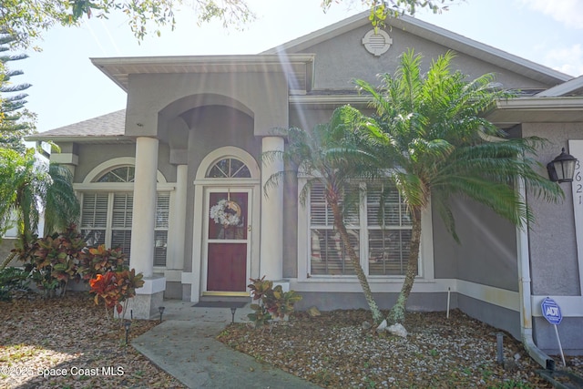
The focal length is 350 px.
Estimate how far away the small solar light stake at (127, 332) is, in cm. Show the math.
Edge pixels: (128, 320), (125, 344)
Actual span ≈ 35.2 cm
Span in the image = √((128 - 125)² + (344 - 320)²) = 24 px
Depth = focal length × actual span / span in the image = 350 × 35.2 / 24 = 513.3 cm
